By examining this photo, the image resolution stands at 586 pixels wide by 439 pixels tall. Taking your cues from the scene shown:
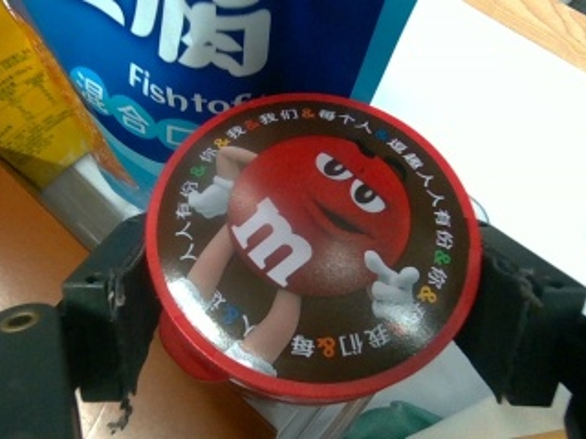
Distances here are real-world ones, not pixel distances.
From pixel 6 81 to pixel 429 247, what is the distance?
0.540 feet

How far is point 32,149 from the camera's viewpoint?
0.576ft

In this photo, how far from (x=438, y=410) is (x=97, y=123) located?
0.189 meters

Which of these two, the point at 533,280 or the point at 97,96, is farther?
the point at 97,96

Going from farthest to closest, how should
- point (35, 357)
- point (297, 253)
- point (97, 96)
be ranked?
point (97, 96) > point (297, 253) > point (35, 357)

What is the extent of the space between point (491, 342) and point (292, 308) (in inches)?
1.58

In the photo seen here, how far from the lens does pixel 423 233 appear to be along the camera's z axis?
0.081 metres

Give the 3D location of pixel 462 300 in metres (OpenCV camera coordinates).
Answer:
(0.031, 0.015, 0.076)

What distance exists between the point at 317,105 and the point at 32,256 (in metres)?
0.115

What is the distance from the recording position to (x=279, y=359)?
0.067 metres

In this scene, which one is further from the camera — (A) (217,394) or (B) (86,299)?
(A) (217,394)

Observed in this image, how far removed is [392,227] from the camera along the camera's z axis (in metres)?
0.080

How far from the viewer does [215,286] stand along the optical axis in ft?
0.235

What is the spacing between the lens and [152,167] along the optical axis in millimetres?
134

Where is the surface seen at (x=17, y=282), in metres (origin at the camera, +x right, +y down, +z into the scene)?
(-0.095, 0.022, 0.130)

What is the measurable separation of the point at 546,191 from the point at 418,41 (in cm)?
12.3

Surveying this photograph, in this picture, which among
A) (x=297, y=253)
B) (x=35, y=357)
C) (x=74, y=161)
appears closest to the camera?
(x=35, y=357)

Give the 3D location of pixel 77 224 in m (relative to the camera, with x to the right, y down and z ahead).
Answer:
(-0.113, 0.002, 0.200)

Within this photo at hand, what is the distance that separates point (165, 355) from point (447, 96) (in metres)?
0.224

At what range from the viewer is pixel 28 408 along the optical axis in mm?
45

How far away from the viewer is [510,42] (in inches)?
10.86

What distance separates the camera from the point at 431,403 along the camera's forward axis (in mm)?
189

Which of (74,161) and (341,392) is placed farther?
(74,161)
